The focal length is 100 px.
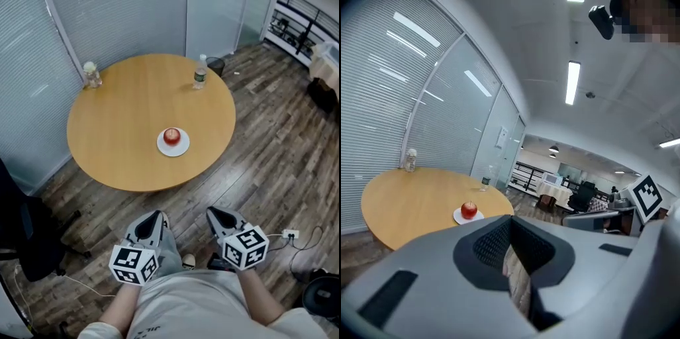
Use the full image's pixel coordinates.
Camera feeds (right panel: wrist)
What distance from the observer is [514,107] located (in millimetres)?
2253

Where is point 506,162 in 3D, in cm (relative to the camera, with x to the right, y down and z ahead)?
(-11.1, -19.1, 300.6)

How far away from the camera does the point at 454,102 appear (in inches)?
37.50

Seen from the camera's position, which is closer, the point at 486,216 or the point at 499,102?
the point at 486,216

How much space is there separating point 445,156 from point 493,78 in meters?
1.438

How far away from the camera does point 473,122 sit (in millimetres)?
1354

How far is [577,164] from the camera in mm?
4188

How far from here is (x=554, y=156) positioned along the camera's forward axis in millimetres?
4563

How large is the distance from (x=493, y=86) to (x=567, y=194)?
2756mm

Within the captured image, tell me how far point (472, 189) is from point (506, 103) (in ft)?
6.407

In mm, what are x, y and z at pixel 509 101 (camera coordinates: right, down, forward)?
(-38, -1501, 1950)

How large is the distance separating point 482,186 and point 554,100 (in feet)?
12.041

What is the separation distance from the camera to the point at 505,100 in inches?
72.02

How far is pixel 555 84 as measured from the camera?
2053 mm

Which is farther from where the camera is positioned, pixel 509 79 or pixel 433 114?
pixel 509 79

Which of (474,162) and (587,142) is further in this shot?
(587,142)

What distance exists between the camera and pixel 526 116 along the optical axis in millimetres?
3079
